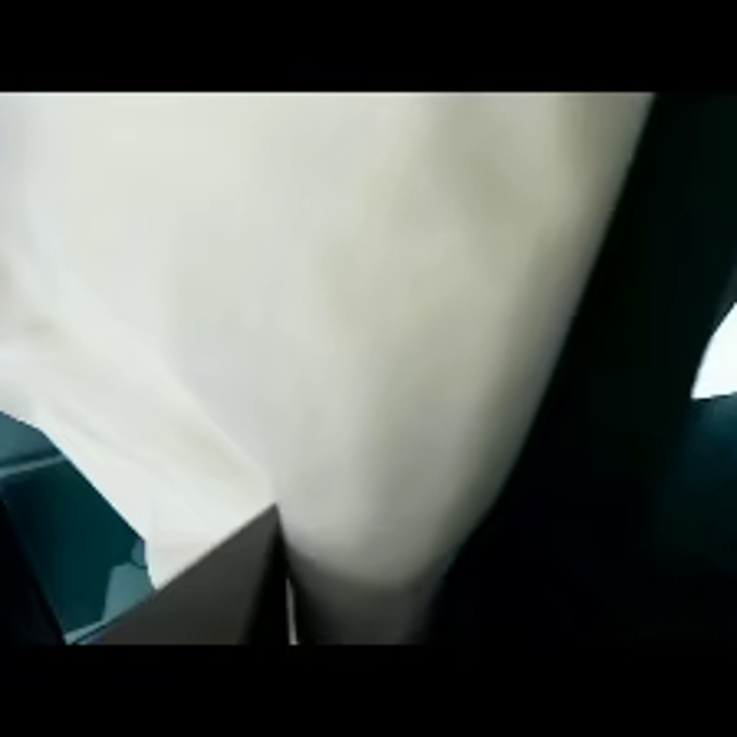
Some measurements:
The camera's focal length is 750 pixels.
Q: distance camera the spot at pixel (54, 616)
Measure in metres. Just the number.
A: 0.54
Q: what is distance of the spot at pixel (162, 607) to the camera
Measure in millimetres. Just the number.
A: 116
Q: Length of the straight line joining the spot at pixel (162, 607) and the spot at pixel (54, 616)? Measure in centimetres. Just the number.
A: 47
